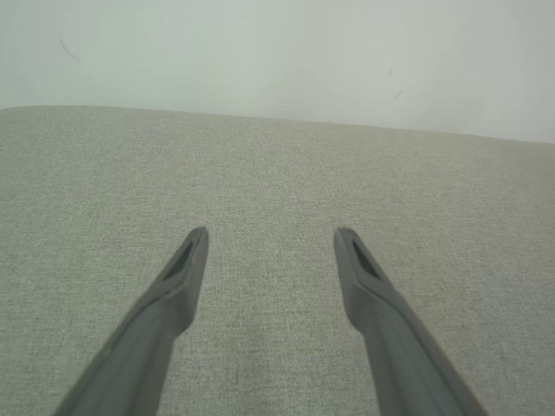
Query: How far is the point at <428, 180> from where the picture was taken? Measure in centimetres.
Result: 34 cm
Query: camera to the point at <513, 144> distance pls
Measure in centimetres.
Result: 48 cm
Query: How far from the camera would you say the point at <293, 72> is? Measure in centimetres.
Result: 54 cm
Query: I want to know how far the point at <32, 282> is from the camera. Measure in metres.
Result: 0.19 m
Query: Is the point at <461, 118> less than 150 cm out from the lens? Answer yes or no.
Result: Yes
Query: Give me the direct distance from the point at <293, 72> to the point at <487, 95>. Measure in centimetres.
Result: 39 cm
